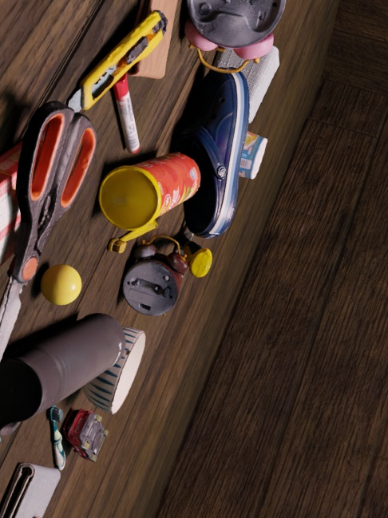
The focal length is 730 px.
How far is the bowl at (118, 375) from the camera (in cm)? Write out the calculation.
Edges: (144, 332), (94, 405)
Real span across the line of sight ≈ 11.8 cm
Span in the image = √((144 − 94)² + (405 − 332)²) = 88 px
Depth = focal length × real span ÷ span in the image = 730 × 11.8 ÷ 88 = 97.9 cm
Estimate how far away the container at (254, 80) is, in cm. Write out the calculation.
Edges: (274, 46), (250, 123)
Real span across the line of sight ≈ 12.8 cm
Span in the image = √((274 − 250)² + (123 − 46)²) = 81 px
Depth = focal length × real span ÷ span in the image = 730 × 12.8 ÷ 81 = 115.4 cm
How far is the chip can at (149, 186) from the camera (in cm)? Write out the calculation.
Edges: (101, 212), (195, 161)
Real span across the line of sight ≈ 13.1 cm
Span in the image = √((195 − 101)² + (212 − 161)²) = 107 px
Depth = focal length × real span ÷ span in the image = 730 × 13.1 ÷ 107 = 89.4 cm
